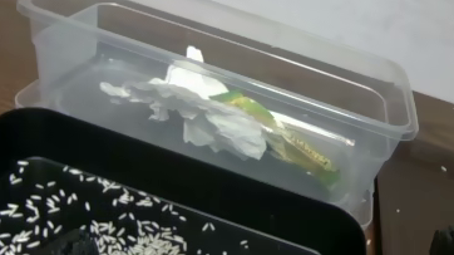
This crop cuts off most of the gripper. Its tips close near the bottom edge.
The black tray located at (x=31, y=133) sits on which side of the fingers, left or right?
left
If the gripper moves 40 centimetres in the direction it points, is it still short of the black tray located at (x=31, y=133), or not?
no
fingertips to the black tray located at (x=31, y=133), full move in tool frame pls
left: 17.6 centimetres, down: 8.4 centimetres, forward: 19.6 centimetres
